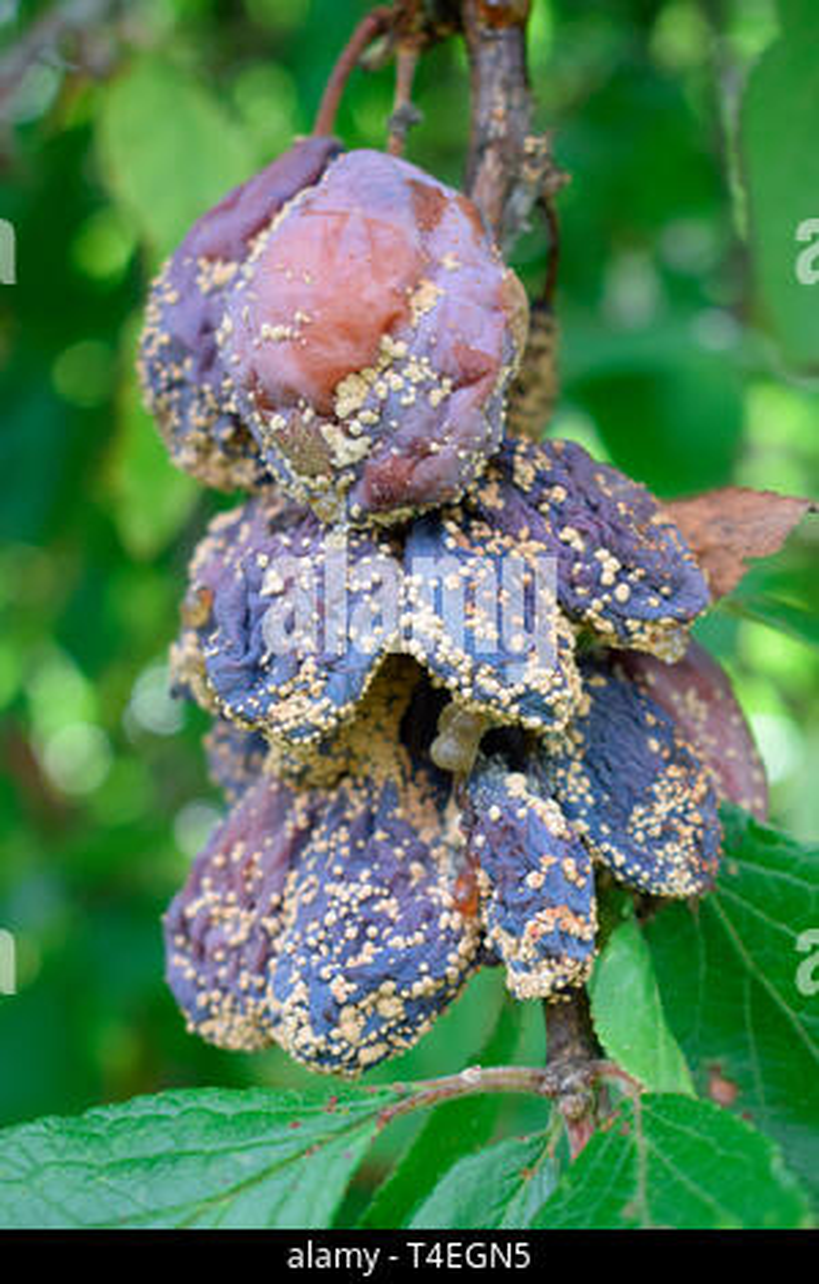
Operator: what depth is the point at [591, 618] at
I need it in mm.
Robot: Around 218 millimeters.
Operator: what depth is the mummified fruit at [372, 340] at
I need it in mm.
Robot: Around 211 millimeters.
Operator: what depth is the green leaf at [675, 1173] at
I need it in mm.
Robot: Around 204 millimeters.
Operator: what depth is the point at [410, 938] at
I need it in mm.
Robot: Around 217 millimeters.
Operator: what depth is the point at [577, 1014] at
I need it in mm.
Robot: Around 226 millimeters.
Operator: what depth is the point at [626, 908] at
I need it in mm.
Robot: Around 232 millimeters.
